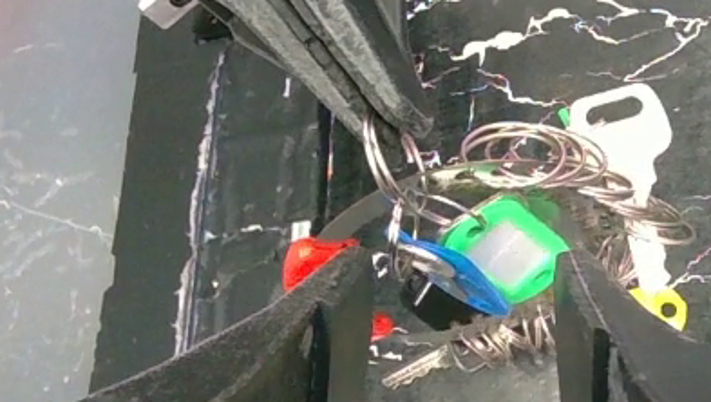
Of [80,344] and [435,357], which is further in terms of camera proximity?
[80,344]

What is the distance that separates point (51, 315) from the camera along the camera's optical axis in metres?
0.442

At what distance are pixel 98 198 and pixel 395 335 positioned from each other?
0.657 ft

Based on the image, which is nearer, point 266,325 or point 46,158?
point 266,325

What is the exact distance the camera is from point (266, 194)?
15.57 inches

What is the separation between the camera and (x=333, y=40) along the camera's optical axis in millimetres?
151

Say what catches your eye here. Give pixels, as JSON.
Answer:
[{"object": "keyring", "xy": [530, 162]}, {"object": "green key", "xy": [503, 245]}]

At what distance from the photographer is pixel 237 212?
400 mm

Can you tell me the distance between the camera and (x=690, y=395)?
0.072 metres

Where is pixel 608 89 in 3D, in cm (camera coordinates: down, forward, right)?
(-4.7, 31.7, 10.7)

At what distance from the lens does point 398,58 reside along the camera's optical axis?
16.0cm

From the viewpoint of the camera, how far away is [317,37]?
15.5 cm

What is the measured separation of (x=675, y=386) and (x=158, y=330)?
0.351m

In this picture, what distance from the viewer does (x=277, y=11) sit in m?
0.153

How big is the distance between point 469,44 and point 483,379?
0.152 m

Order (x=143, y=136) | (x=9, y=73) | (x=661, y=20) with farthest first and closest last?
(x=9, y=73) > (x=143, y=136) > (x=661, y=20)

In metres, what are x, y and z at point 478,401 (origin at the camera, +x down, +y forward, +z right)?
(0.079, 0.308, 0.049)
